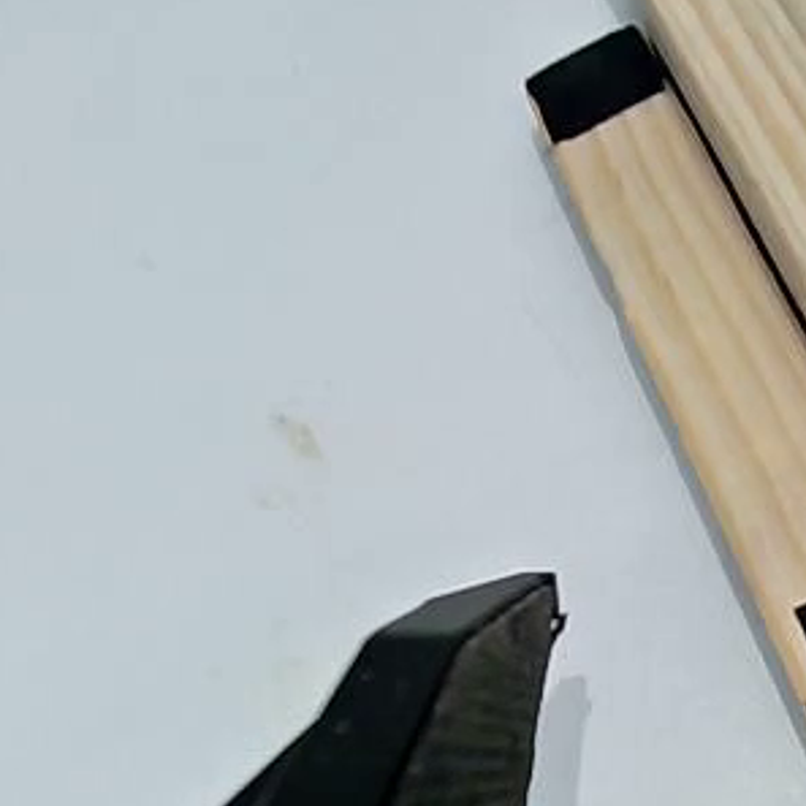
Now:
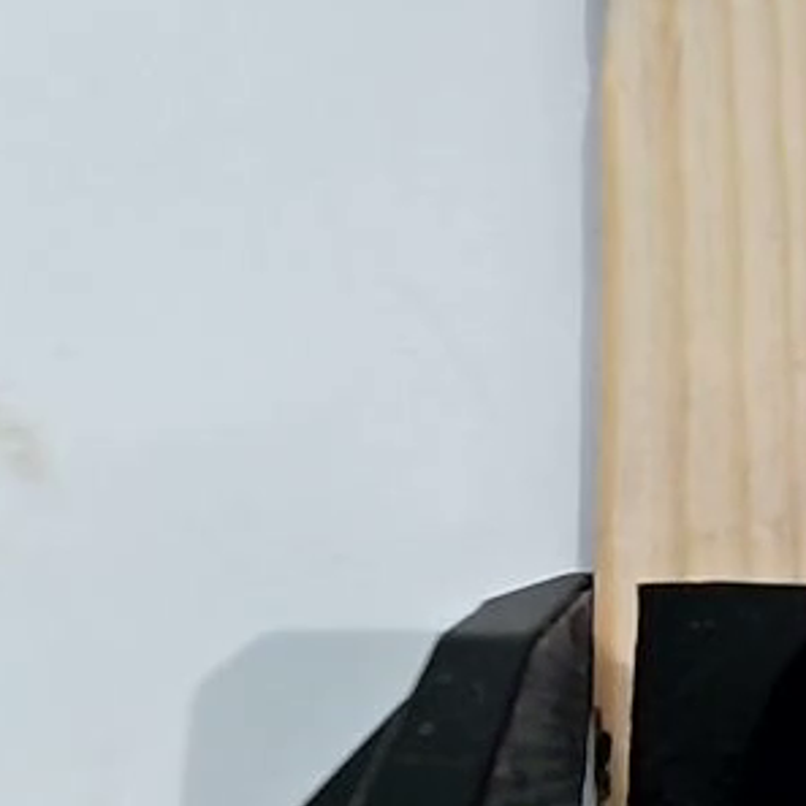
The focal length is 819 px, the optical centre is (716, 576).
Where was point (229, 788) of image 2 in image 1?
hidden
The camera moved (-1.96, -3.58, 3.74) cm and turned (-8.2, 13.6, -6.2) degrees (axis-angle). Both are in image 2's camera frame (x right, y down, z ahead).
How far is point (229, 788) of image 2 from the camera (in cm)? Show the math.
In image 1: hidden, so can't triangulate
Depth ≈ 10.3 cm
